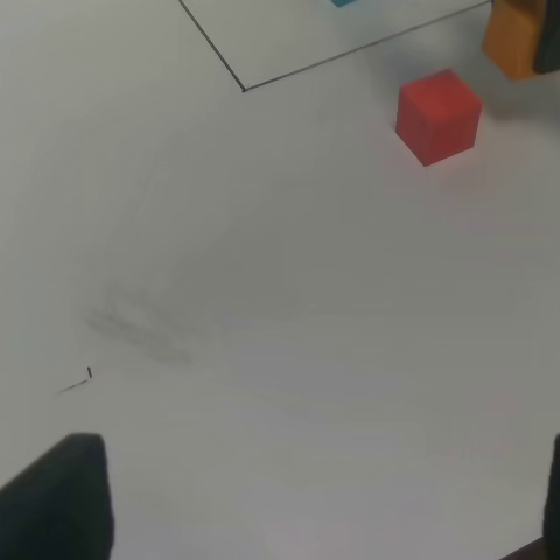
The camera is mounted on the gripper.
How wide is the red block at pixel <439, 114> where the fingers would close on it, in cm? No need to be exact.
About 6 cm.
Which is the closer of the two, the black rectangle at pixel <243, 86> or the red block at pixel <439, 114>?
The red block is closest.
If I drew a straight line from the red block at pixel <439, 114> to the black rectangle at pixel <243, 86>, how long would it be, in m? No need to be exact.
I get 0.16 m.
